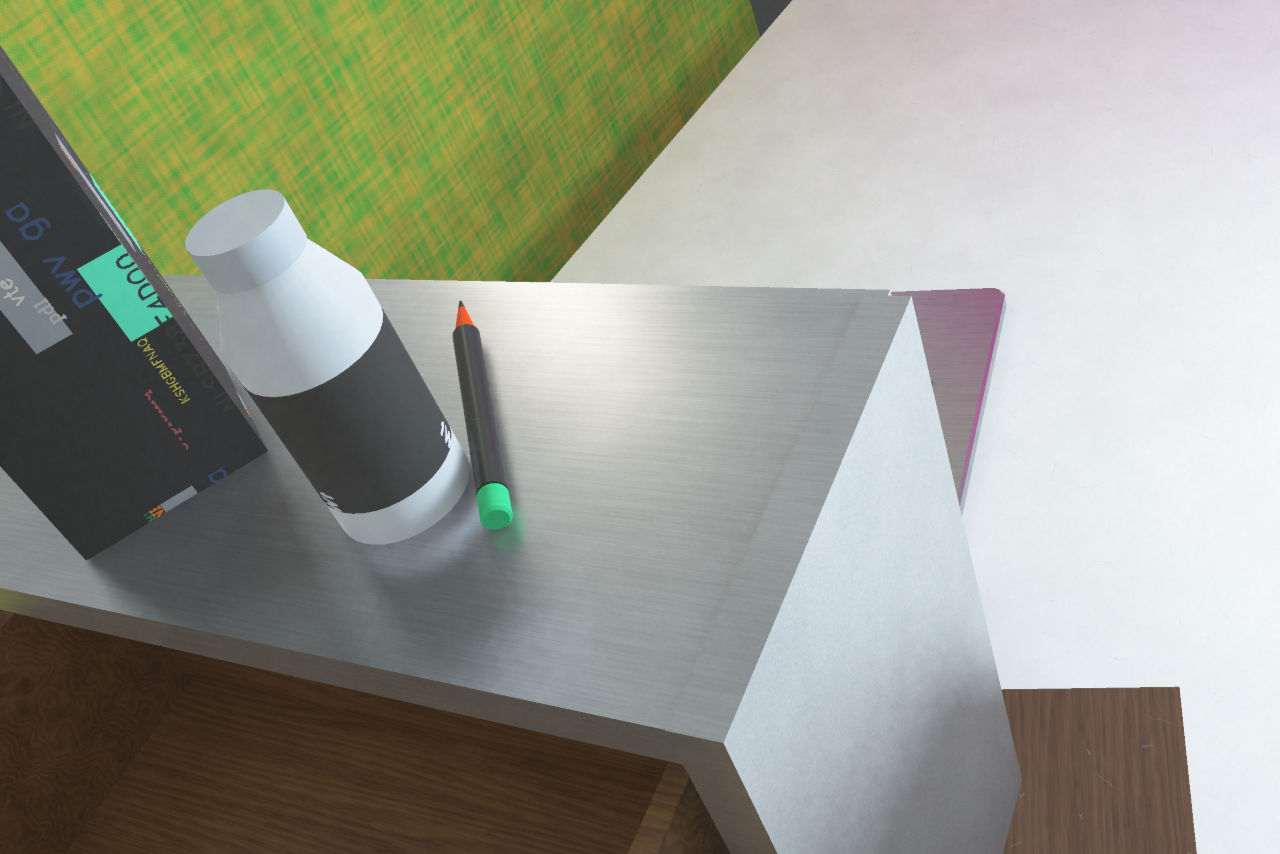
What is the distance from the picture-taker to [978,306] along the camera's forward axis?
2.741 feet

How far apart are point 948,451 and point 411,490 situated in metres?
0.430

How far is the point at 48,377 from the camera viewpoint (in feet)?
1.378

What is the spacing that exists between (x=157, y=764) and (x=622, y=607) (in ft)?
0.999

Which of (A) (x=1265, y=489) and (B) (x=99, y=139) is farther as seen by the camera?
(B) (x=99, y=139)

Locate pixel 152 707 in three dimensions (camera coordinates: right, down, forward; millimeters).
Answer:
(-217, 125, 581)

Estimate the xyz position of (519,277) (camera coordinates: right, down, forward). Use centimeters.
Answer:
(-11.2, -13.8, 121.0)

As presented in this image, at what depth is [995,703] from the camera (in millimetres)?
554

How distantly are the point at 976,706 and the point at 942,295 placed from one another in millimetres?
388

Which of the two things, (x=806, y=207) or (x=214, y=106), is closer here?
(x=214, y=106)

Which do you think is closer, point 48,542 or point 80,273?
point 80,273

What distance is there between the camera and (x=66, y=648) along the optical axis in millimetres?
541

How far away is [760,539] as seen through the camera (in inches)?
14.37

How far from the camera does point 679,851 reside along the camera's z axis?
36.4 centimetres

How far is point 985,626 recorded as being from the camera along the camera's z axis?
0.530m

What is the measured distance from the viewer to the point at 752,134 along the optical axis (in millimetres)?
1098

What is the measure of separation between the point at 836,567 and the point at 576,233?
0.924 metres

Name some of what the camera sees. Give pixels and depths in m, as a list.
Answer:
- bottle [328,371]: 0.370 m
